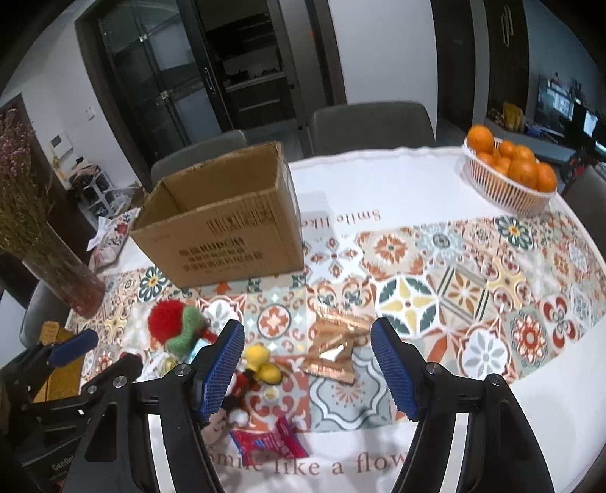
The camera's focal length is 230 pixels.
Point <172, 154> has a depth from the camera of 59 centimeters.
Judging by eye, point <460, 236> is 33 centimeters from the camera.
The range from the camera to point <121, 242> is 51 centimeters.
Of point <355, 367> and point <282, 454>, the shallower in depth is point <282, 454>.
The distance between the lens and point <475, 284> is 28 centimeters.
Point <383, 123> lies at roughly 55 centimeters from the camera.
The vector from point <475, 284> to point <355, 367> has a length of 21 centimeters.
